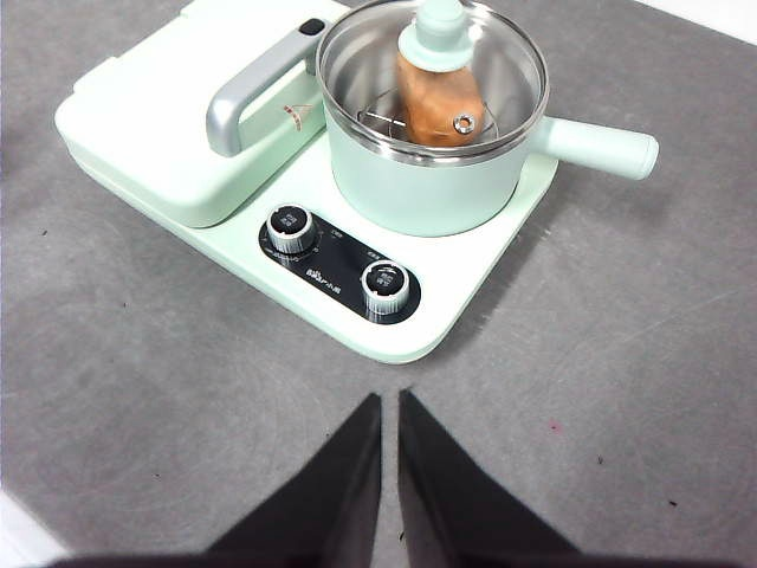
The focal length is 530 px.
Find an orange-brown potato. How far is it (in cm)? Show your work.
Position in the image: (434, 97)
Opposite edges: (402, 99), (481, 99)
Size in pixels = 481 - 402 = 79 px
Actual size ≈ 5.6 cm
Depth = focal length × actual size / size in pixels = 530 × 5.6 / 79 = 37.6 cm
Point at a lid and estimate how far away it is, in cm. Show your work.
Position in the image: (440, 36)
Opposite edges: (321, 82), (548, 82)
Size in pixels = 548 - 321 = 227 px
Actual size ≈ 15.3 cm
Depth = focal length × actual size / size in pixels = 530 × 15.3 / 227 = 35.7 cm
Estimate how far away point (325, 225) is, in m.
0.400
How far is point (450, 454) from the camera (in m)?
0.090
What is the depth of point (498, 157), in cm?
34.4
